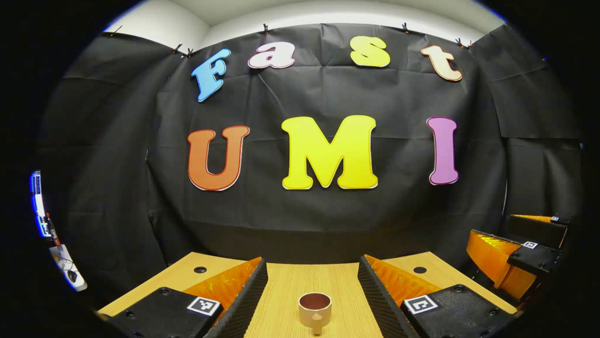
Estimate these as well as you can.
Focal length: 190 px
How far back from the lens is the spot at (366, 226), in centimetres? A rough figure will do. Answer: It's 59 centimetres away.
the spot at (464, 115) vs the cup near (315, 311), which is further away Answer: The more distant is the spot at (464, 115).
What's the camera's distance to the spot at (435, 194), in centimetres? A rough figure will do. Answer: Estimated at 56 centimetres.
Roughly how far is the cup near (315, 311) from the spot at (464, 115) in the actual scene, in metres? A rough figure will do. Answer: Somewhere around 0.90 metres.
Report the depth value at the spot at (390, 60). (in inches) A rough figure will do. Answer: Approximately 24 inches.
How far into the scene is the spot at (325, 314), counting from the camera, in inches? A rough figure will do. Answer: Estimated at 10 inches.
